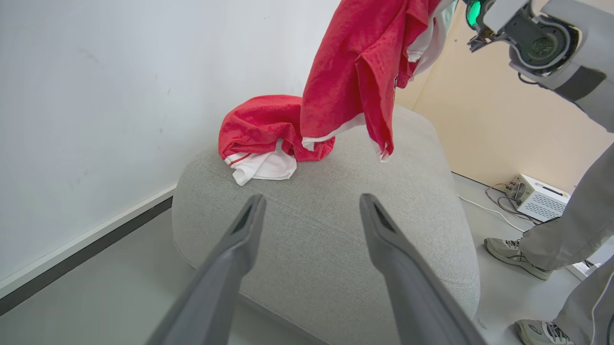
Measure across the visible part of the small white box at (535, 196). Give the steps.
Actual size: about 21.1 cm
Opposite edges: (527, 216), (542, 182)
Size in pixels = sqrt((542 - 527)^2 + (216 - 182)^2) = 37 px
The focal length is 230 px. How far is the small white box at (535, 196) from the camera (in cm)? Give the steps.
Distance from the camera = focal length * actual size / size in pixels = 230 * 21.1 / 37 = 131.2 cm
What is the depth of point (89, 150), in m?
0.436
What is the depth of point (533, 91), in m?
1.171
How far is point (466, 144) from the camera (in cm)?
141.2
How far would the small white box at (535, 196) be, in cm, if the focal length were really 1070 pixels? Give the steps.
Distance from the camera = focal length * actual size / size in pixels = 1070 * 21.1 / 37 = 610.2 cm
